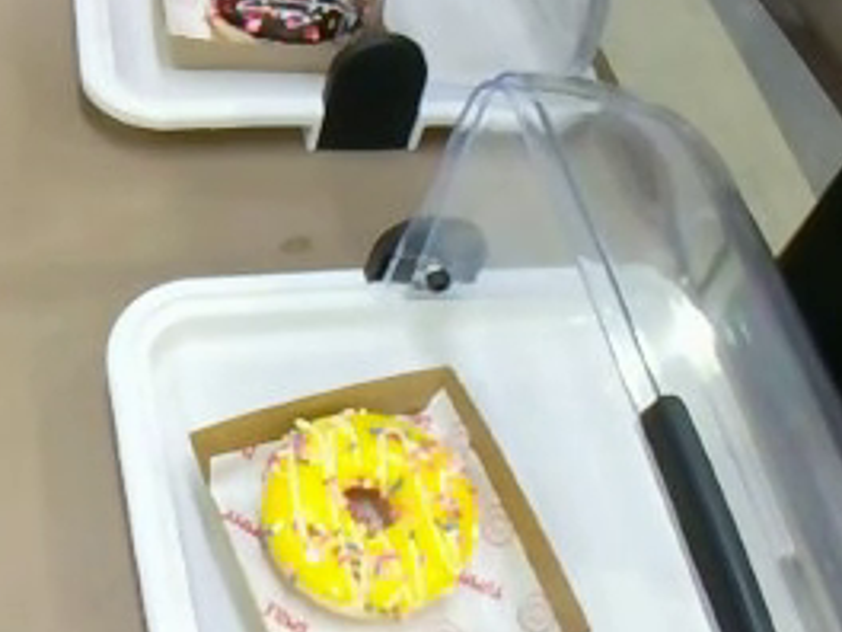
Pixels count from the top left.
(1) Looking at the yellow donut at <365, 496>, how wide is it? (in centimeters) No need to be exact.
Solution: roughly 9 centimeters
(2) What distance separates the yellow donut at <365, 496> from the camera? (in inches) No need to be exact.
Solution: roughly 19 inches
